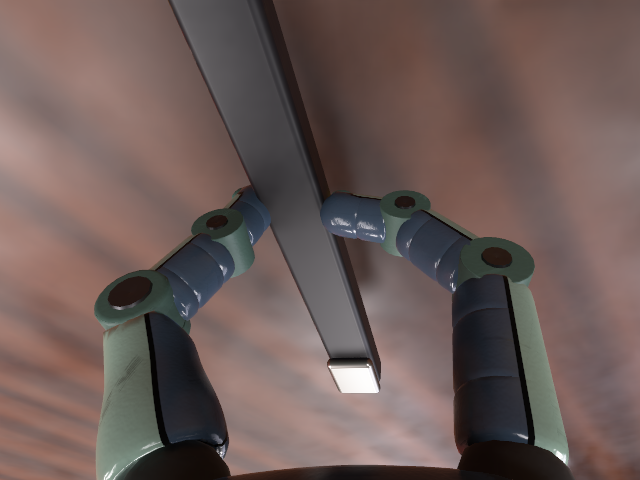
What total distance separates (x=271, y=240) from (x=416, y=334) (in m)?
0.081

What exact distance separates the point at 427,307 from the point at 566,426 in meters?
0.153

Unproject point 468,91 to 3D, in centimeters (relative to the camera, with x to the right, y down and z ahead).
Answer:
(3.9, -3.9, 9.4)

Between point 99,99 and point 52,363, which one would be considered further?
point 52,363

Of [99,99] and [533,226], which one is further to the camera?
[533,226]

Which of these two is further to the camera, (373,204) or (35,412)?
(35,412)

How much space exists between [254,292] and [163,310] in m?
0.082

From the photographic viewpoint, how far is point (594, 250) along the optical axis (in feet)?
0.421

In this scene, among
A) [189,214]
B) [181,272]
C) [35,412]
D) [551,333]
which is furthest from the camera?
[35,412]

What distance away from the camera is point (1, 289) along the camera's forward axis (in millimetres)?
143

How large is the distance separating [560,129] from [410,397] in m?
0.153

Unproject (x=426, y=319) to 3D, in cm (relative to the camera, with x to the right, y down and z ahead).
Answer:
(4.6, 3.4, 15.4)

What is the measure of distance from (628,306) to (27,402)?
0.304 m

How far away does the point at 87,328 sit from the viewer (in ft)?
0.523

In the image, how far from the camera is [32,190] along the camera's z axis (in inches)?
4.48

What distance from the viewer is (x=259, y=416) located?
213 mm

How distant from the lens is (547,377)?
0.045 m

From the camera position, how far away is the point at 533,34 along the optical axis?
0.280 ft

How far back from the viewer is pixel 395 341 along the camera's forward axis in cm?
16.4

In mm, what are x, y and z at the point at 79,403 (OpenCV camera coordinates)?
(-136, 93, 204)

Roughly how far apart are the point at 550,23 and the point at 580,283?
99mm

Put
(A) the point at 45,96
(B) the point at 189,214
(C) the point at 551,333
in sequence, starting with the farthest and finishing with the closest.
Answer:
(C) the point at 551,333 > (B) the point at 189,214 > (A) the point at 45,96

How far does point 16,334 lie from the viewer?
0.534 feet
